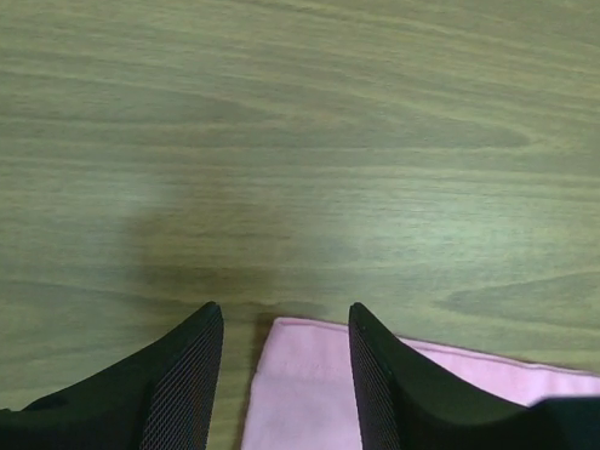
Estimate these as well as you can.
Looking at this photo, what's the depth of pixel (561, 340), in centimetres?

around 21.9 cm

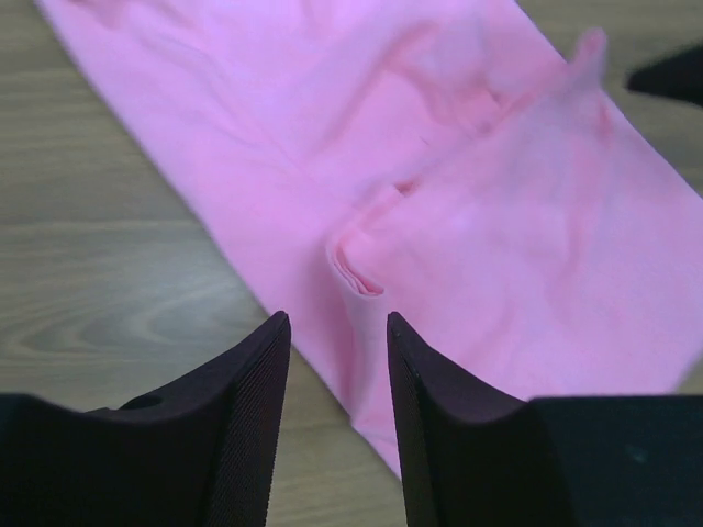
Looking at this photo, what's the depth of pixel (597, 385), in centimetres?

around 26.1 cm

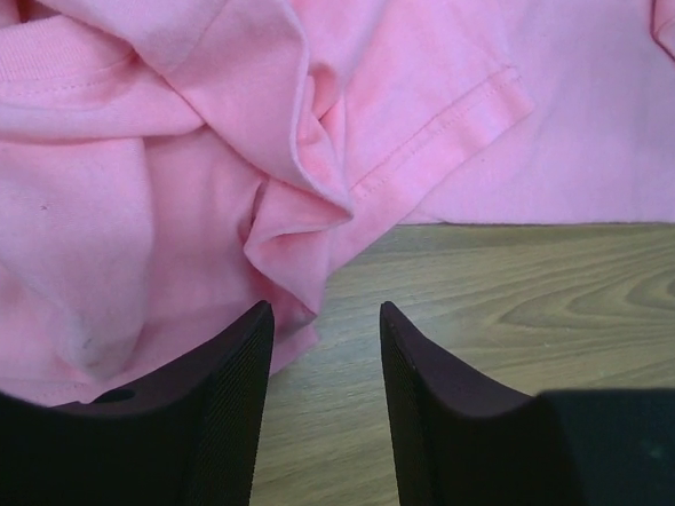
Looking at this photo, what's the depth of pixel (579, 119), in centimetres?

around 23.0 cm

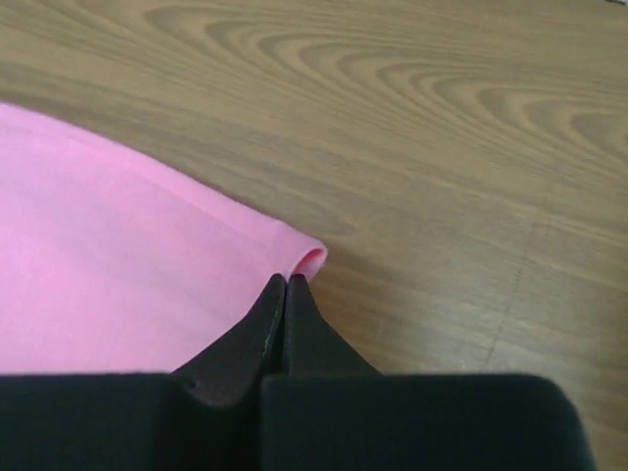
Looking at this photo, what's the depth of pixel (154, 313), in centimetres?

around 23.0 cm

